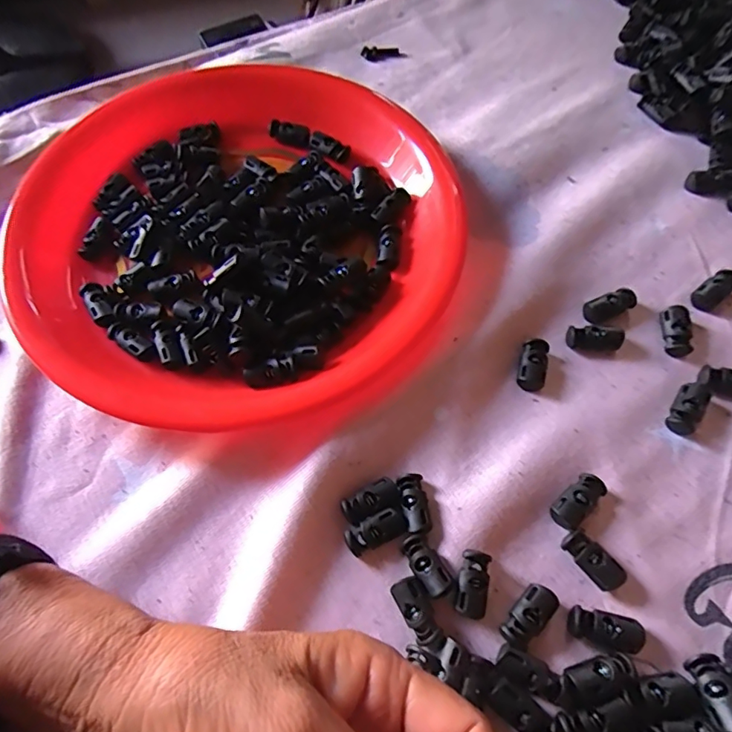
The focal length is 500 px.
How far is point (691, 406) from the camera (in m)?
0.251
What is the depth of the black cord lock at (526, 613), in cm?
21.6
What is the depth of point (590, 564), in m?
0.222
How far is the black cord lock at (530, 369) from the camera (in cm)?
26.7
